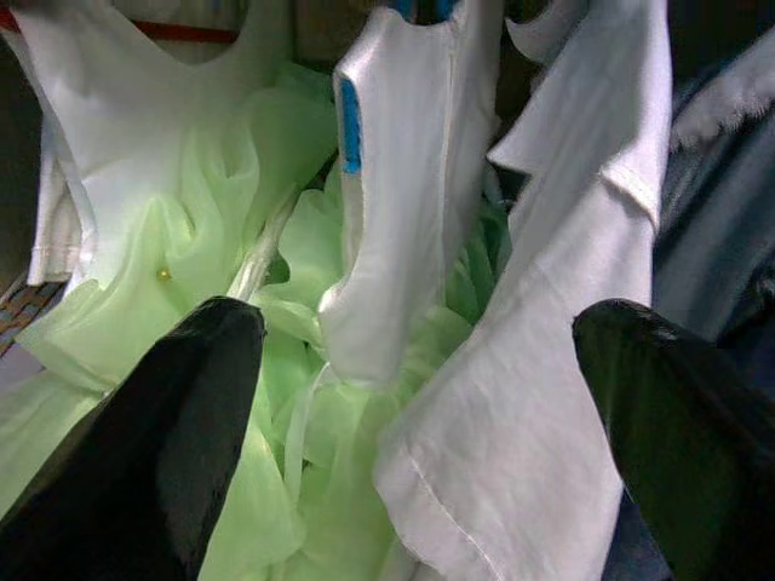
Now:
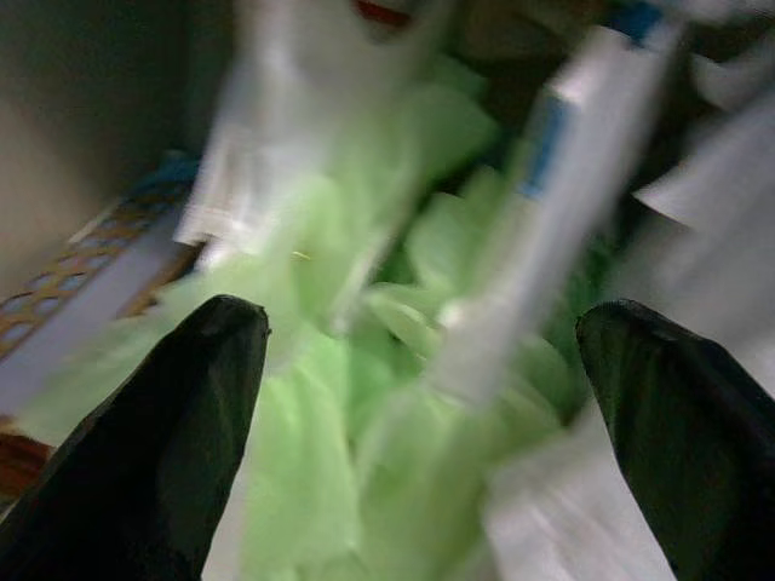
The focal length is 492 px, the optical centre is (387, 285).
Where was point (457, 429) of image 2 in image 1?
[369, 408]
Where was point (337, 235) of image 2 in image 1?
[191, 248]
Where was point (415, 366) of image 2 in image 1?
[321, 359]
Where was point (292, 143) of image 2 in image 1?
[114, 169]
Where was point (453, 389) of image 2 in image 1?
[356, 371]
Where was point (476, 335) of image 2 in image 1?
[359, 315]
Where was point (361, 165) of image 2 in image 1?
[201, 177]
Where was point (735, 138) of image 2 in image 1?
[547, 85]
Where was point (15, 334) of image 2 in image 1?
out of view
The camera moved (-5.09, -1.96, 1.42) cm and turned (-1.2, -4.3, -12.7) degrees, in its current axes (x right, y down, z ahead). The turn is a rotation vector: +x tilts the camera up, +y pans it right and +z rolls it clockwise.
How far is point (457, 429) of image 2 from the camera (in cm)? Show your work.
Same point in image 1: (369, 408)
Lens distortion: small
Corrected for the turn = (369, 408) rotated by (1.2, 4.3, 12.7) degrees = (380, 394)
Parallax in x = 380 - 457 = -77 px
Pixels from centre = 380 - 387 = -7 px
Depth = (focal length * move right - pixels from centre * move ahead) / parallax = (492 * (-5.09) - (-7) * 1.42) / (-77) = (-2504.28 - (-9.94)) / (-77) = -2494.34 / (-77) = 32.4 cm
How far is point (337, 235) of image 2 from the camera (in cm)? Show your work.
Same point in image 1: (191, 248)
Lens distortion: small
Corrected for the turn = (191, 248) rotated by (1.2, 4.3, 12.7) degrees = (245, 202)
Parallax in x = 245 - 337 = -92 px
Pixels from centre = 245 - 387 = -142 px
Depth = (focal length * move right - pixels from centre * move ahead) / parallax = (492 * (-5.09) - (-142) * 1.42) / (-92) = (-2504.28 - (-201.64)) / (-92) = -2302.64 / (-92) = 25.0 cm
